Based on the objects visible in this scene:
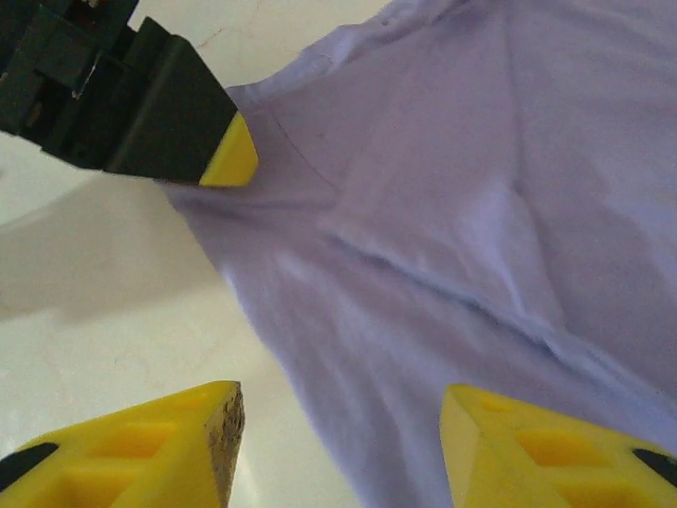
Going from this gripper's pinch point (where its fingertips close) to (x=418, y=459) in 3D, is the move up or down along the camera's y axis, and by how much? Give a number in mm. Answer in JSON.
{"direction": "down", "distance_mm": 48}

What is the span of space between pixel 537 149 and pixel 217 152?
0.492ft

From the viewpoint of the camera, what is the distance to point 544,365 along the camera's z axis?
164 millimetres

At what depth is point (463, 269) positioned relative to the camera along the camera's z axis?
18.7 centimetres

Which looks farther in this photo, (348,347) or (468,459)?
(348,347)

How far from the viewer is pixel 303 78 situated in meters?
0.26

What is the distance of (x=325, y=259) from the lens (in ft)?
0.68

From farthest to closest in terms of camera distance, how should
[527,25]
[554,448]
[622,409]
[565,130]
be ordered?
1. [527,25]
2. [565,130]
3. [622,409]
4. [554,448]

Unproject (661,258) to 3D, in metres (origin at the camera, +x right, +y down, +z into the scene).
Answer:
(0.133, 0.002, 0.168)

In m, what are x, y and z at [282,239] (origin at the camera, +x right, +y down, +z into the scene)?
(-0.028, -0.007, 0.218)

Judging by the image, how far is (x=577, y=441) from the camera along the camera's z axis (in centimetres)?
6.8

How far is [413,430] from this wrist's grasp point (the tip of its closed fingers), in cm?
8.8

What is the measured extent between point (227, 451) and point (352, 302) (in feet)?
0.37

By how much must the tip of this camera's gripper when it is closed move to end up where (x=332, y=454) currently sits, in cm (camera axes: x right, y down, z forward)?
(-0.3, 5.0, 7.9)

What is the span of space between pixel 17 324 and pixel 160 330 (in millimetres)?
104

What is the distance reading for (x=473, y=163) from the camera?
0.21m

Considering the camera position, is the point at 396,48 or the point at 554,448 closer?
the point at 554,448

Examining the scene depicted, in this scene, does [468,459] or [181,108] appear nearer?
[468,459]

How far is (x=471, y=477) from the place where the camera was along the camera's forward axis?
75 mm

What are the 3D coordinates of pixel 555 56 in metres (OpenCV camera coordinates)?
(0.115, -0.104, 0.216)

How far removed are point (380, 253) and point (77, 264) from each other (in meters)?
0.19

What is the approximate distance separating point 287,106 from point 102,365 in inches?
7.10

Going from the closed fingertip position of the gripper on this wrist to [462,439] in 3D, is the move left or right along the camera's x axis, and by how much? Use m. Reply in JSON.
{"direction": "right", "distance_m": 0.023}

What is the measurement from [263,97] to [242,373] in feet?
0.55

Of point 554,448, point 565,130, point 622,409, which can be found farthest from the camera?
point 565,130

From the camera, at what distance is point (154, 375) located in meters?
0.21

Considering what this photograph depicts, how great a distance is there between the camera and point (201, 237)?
0.23 metres
